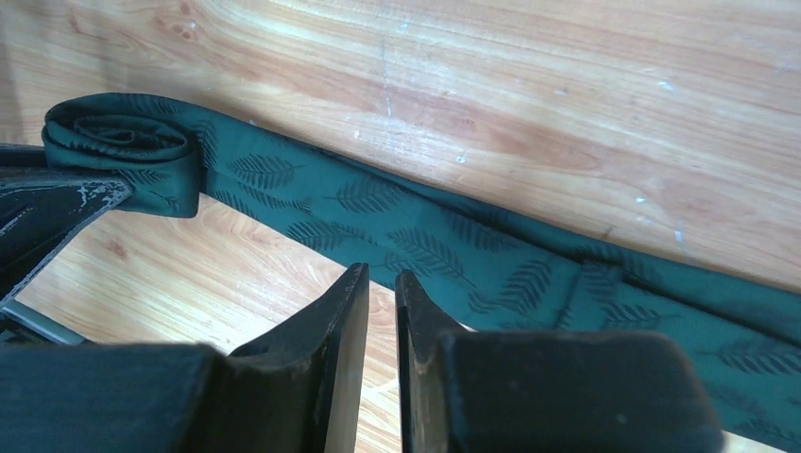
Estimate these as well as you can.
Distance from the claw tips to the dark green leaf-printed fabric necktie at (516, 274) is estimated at 58 millimeters.
